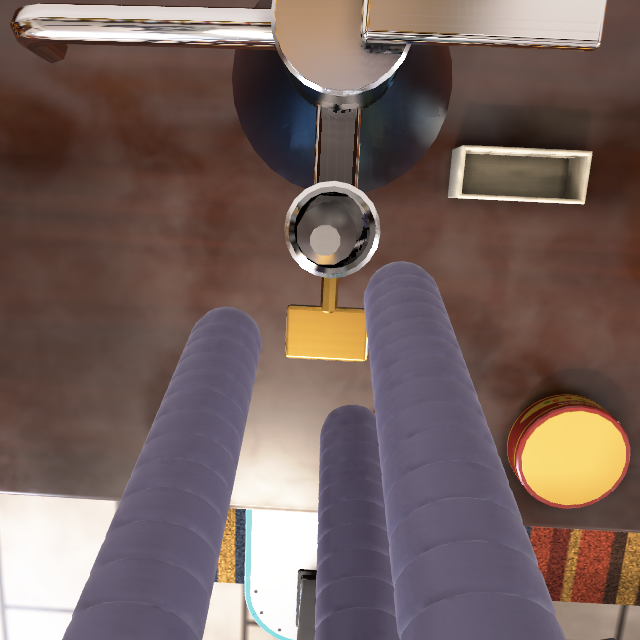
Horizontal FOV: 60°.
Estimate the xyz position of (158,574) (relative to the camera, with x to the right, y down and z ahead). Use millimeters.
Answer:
(-21, 32, 70)

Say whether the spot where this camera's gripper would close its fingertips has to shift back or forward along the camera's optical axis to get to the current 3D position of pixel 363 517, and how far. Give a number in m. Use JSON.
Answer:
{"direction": "back", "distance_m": 0.028}

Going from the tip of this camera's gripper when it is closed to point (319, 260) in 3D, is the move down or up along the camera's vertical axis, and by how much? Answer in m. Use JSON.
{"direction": "up", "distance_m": 0.023}

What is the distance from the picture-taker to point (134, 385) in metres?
0.467

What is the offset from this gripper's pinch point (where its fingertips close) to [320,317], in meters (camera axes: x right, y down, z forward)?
(-0.001, -0.007, 0.055)

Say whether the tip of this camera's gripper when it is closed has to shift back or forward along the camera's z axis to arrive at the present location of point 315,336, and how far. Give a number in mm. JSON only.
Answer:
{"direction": "forward", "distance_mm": 56}

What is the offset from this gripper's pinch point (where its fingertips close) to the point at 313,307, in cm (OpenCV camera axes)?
(-0.4, -1.1, 5.5)

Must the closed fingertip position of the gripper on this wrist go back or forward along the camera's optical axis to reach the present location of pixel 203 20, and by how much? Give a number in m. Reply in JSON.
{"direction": "forward", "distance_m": 0.027}

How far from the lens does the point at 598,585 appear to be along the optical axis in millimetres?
1459

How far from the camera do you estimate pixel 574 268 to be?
1.419 ft

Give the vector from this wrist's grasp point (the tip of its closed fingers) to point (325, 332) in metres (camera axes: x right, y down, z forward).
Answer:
(0.000, -0.002, 0.056)

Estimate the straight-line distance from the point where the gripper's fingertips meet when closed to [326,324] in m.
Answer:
0.056

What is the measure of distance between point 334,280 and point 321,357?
0.029 meters

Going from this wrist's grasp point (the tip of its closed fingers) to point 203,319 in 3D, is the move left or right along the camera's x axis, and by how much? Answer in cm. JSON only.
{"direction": "left", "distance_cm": 2.8}

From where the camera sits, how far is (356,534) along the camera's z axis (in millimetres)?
109

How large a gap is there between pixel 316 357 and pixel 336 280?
2.9cm

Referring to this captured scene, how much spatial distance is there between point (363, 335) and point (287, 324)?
2.7 centimetres

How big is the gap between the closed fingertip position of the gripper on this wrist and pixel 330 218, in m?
0.036

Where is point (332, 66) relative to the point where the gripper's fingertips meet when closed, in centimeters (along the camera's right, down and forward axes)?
(0.2, -8.0, 1.9)

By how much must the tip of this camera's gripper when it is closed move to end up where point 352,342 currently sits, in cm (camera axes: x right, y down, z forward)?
(1.0, 0.2, 5.7)
